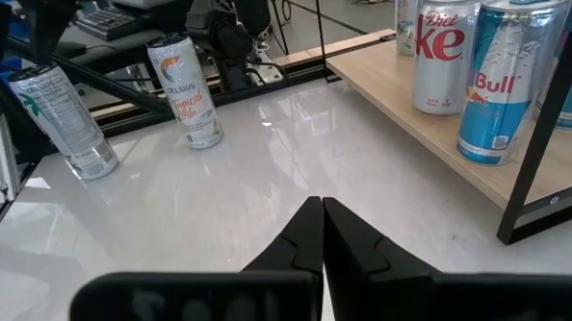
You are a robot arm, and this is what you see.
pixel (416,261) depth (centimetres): 6.3
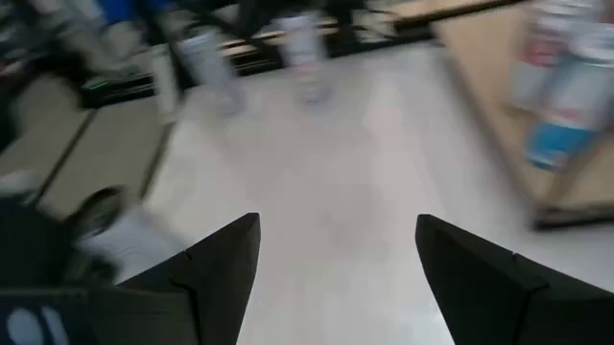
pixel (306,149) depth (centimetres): 49.2
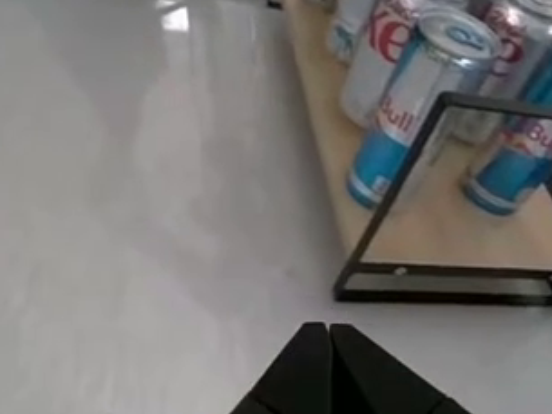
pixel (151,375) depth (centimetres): 34.5
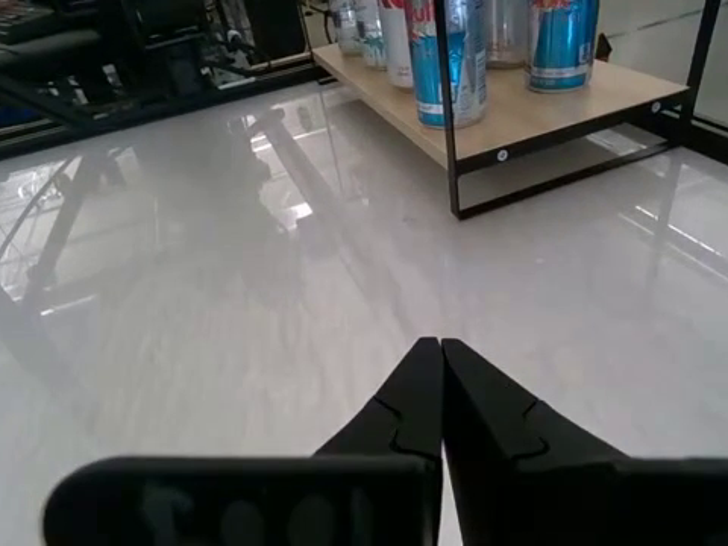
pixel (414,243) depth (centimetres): 31.5
